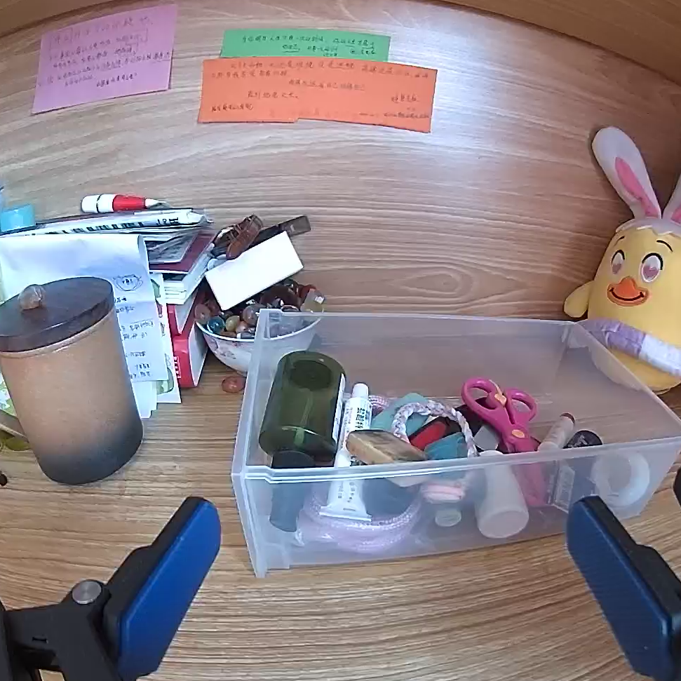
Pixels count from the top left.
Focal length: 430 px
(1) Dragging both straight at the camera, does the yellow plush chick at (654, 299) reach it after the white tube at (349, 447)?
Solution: yes
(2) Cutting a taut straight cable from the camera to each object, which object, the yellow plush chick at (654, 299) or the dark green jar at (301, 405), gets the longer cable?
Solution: the yellow plush chick
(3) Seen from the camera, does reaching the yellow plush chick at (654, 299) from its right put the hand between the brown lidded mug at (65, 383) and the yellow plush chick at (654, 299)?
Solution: no
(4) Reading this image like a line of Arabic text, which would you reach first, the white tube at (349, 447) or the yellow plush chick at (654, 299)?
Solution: the yellow plush chick
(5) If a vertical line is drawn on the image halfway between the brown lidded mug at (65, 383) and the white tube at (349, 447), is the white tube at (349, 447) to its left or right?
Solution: right
